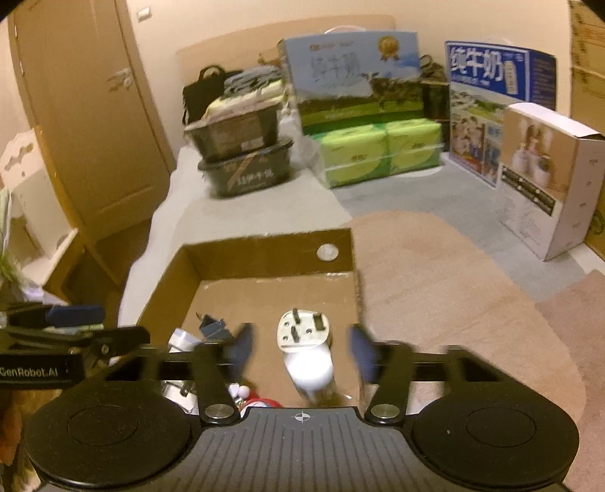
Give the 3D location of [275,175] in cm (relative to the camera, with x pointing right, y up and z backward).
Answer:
(-5.4, 17.8, -56.8)

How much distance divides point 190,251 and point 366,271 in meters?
0.223

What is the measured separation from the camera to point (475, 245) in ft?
1.103

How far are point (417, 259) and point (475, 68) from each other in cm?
38.7

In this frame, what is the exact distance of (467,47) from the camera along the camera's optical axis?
33.8 cm

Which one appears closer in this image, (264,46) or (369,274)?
(369,274)

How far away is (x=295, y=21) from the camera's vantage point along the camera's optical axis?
45.25 inches

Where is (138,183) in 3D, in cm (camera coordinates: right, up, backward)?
(-106.4, 50.8, -157.5)

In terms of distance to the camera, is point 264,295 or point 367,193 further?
point 367,193

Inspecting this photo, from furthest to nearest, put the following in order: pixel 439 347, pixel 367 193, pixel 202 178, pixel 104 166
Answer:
1. pixel 104 166
2. pixel 202 178
3. pixel 367 193
4. pixel 439 347

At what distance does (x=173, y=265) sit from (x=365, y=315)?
0.228 meters

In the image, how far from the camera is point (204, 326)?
0.267 metres

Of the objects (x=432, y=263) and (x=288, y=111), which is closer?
(x=432, y=263)

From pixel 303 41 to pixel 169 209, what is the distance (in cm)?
47.1

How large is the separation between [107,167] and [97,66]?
0.686 metres

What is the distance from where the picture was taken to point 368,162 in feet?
1.625

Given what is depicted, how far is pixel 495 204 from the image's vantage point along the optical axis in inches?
14.32

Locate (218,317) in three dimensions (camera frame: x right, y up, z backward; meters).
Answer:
(-0.098, -0.066, -0.320)

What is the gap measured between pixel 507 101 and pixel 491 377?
48.2cm

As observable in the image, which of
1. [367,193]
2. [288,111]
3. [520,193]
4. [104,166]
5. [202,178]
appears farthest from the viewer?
[104,166]

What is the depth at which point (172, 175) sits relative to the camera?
82.5 centimetres

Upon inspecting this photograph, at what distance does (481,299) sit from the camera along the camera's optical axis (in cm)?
27.1

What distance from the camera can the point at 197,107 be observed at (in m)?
1.260
